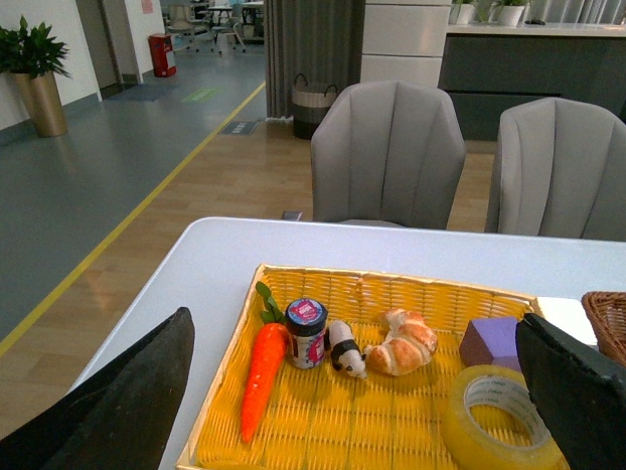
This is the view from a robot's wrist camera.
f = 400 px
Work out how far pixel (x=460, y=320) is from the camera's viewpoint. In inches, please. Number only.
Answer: 21.6
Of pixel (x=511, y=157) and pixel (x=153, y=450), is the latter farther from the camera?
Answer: No
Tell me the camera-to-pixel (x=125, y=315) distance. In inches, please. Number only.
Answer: 23.5
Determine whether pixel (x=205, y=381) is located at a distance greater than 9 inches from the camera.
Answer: Yes
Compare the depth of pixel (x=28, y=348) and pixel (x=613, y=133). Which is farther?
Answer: pixel (x=28, y=348)
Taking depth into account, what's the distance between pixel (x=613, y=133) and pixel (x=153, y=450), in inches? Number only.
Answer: 47.6
